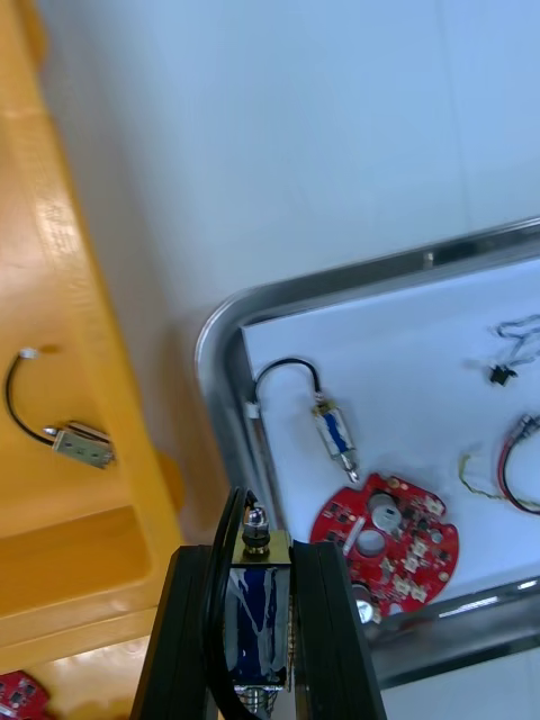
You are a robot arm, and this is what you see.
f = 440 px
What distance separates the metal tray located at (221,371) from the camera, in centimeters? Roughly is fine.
23 centimeters.

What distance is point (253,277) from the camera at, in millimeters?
246 millimeters.

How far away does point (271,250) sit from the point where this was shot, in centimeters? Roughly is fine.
24 centimeters.

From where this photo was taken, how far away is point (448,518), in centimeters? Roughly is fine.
28 centimeters.

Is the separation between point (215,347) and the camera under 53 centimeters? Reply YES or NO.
YES.

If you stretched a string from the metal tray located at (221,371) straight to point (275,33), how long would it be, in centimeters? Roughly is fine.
18 centimeters.

